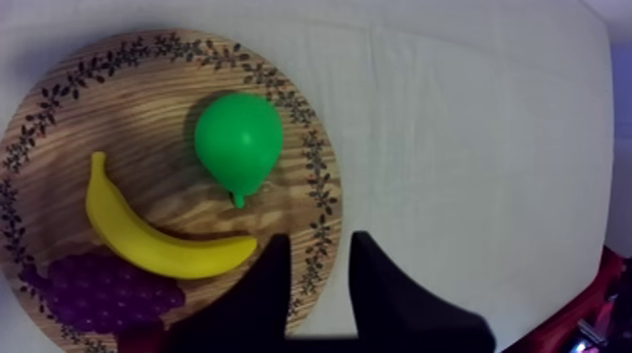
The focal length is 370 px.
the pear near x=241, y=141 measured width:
6.9 cm
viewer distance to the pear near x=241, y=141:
26.2 cm
